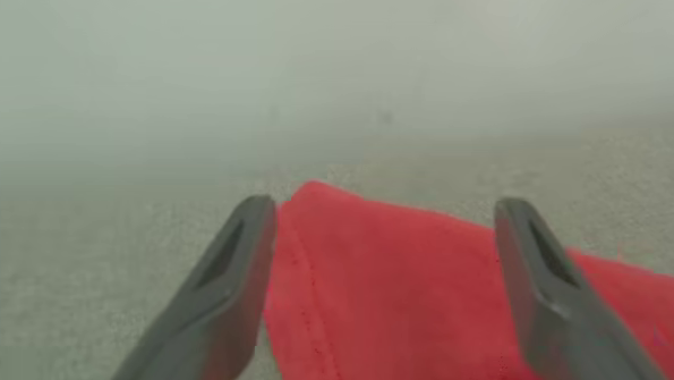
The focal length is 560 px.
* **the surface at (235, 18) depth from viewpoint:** 35.0 centimetres
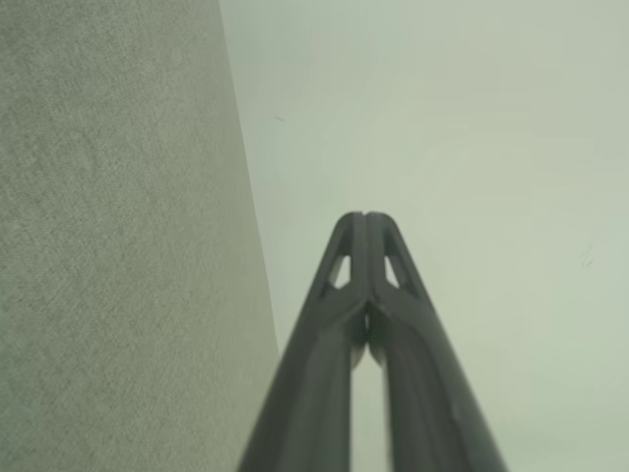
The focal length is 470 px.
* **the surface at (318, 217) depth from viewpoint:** 75.5 centimetres
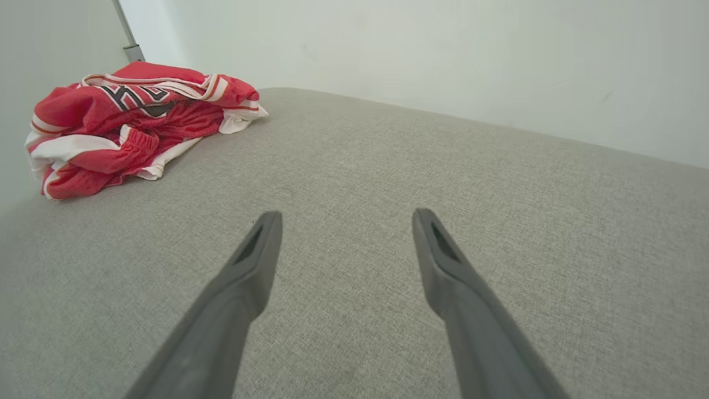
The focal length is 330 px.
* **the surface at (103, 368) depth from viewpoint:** 19.5 centimetres
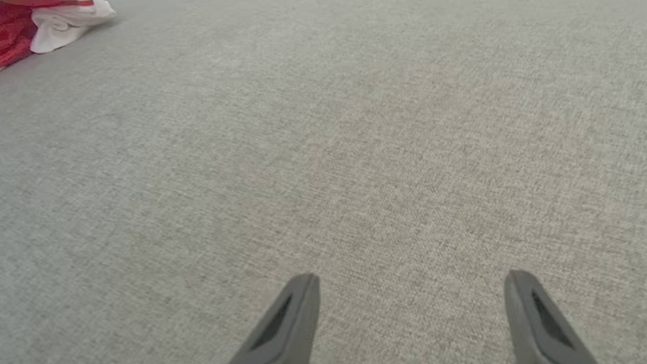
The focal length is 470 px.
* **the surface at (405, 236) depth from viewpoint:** 14.6 centimetres
